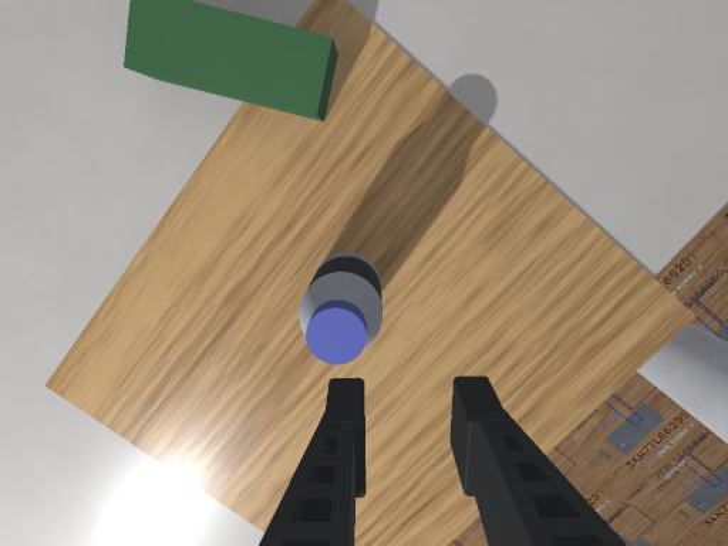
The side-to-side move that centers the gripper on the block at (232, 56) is 8.2 centimetres to the left.
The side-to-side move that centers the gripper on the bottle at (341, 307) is 2.1 centimetres to the left.
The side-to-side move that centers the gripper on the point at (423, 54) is 2.7 centimetres to the right.
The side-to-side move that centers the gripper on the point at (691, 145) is 20.1 centimetres to the right.
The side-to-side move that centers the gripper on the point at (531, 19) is 9.2 centimetres to the right.
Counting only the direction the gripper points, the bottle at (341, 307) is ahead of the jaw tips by 10.7 centimetres.
